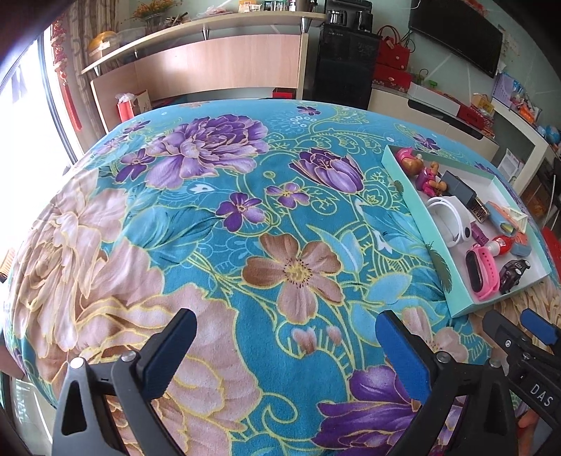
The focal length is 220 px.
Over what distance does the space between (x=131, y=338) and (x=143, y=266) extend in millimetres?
63

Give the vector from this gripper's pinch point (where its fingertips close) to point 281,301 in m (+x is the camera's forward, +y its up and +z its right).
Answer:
(0.018, -0.003, -0.002)

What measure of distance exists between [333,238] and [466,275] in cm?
15.0

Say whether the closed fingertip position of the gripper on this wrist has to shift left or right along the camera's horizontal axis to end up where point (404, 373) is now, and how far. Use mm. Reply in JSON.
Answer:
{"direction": "right", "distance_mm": 51}

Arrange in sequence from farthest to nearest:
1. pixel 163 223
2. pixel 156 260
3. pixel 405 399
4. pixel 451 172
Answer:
pixel 451 172 > pixel 163 223 > pixel 156 260 > pixel 405 399

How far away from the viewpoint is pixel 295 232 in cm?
18.5

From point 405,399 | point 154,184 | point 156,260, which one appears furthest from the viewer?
point 154,184

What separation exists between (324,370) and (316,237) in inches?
4.24

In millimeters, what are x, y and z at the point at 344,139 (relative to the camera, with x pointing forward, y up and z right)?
(293, 166, 92)

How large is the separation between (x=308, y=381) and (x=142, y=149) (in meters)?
0.365

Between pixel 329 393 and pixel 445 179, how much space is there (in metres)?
0.279

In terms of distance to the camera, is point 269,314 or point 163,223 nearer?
point 269,314

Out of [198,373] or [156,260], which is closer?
[198,373]

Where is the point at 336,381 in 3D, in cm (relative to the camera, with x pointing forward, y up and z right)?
(11.6, -8.6, 3.3)

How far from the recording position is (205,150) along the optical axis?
261 mm

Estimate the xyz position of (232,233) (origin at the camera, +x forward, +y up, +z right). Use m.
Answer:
(0.178, 0.012, -0.044)

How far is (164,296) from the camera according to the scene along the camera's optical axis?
143 mm

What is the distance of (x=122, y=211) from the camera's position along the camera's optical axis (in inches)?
7.52

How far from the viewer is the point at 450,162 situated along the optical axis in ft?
0.843

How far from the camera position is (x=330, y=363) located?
0.123 m

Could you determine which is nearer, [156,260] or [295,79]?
[156,260]

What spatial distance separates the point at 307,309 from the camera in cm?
14.6

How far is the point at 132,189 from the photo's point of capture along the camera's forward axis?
0.213 metres

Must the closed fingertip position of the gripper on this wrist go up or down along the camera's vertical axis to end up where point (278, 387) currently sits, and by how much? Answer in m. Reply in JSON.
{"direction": "down", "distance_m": 0.052}

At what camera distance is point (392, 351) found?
8.5 cm

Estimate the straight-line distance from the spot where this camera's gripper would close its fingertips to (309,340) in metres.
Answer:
0.031

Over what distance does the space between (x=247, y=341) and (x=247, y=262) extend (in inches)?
2.36
